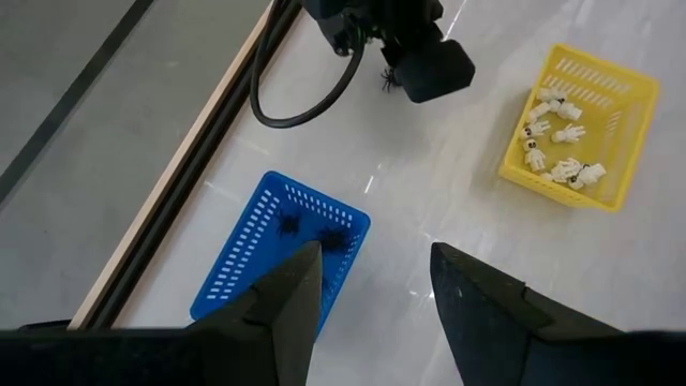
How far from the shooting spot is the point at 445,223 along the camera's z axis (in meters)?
0.377

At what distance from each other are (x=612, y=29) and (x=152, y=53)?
1.538 metres

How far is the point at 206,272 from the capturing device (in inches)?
14.76

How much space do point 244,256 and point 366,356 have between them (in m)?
0.160

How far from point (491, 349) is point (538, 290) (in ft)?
1.115

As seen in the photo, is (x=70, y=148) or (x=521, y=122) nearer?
(x=521, y=122)

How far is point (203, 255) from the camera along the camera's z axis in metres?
0.379

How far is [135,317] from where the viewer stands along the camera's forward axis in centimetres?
36.6

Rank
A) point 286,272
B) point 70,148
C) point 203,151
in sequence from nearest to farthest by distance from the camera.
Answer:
1. point 286,272
2. point 203,151
3. point 70,148

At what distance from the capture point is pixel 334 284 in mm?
317

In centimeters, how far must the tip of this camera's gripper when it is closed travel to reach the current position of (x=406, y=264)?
27.0

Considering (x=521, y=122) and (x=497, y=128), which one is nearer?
(x=521, y=122)

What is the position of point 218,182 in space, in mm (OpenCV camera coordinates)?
(-147, -16, 397)

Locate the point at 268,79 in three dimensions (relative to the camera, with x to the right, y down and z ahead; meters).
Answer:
(-0.095, -0.143, 0.426)

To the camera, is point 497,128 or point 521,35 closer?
point 497,128

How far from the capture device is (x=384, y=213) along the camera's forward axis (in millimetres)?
382

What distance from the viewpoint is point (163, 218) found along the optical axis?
0.376 metres

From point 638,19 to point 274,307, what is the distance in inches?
22.62

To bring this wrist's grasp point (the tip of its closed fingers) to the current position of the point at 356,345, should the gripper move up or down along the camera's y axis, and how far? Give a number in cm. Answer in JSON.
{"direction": "down", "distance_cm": 13.2}

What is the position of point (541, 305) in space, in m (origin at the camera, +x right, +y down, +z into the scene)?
(0.038, 0.021, 0.067)

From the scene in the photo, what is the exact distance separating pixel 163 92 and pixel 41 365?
154.9 centimetres

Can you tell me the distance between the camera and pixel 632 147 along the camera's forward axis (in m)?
0.334

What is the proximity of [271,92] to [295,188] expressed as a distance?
14.9 cm

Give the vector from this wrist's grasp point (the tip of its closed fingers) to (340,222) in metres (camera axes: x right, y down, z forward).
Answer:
(-0.016, 0.008, 0.259)

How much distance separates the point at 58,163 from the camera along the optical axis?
131.1cm

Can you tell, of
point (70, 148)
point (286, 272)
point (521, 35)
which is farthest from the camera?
point (70, 148)

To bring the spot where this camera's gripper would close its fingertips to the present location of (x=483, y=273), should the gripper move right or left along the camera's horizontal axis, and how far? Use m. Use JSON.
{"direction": "right", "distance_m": 0.022}
